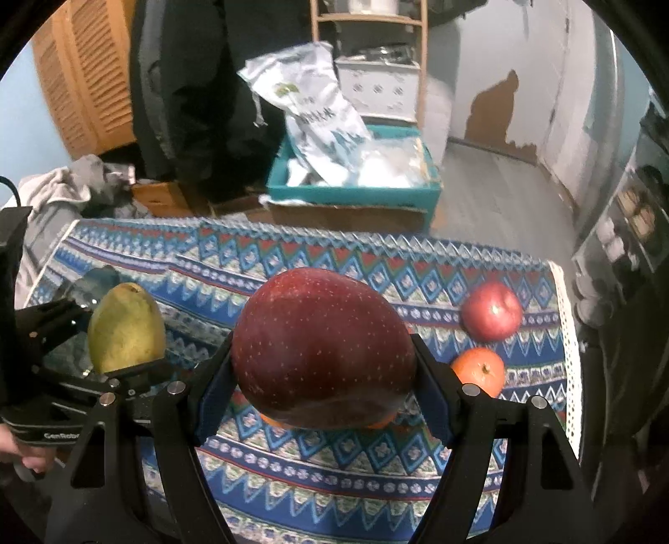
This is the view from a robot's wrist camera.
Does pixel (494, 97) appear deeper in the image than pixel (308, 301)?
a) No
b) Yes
b) Yes

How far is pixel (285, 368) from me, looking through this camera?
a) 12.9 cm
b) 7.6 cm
b) 7.6 cm

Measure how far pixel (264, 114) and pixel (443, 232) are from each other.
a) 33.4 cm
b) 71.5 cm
b) 71.5 cm

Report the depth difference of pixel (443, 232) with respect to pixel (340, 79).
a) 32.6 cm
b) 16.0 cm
a) 32.6 cm

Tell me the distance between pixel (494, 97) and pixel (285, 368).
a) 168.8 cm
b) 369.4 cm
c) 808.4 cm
a) 168.8 cm

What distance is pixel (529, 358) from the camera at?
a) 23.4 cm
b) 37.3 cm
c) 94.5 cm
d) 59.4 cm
a) 23.4 cm

